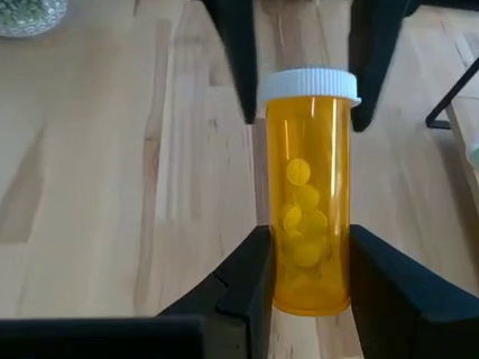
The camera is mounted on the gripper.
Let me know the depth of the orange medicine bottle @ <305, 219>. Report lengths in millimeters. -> 96
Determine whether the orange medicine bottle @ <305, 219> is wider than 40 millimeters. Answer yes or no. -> No
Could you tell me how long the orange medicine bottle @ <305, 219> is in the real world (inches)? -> 2.5
